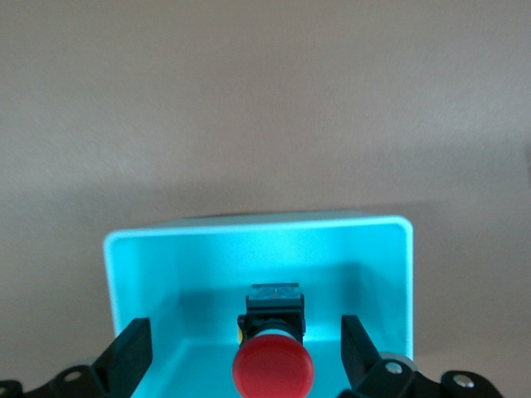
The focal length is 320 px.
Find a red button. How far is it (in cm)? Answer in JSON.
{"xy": [274, 365], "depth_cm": 14.0}
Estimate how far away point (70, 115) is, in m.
0.21
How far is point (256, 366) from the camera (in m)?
0.14
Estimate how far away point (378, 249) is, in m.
0.19
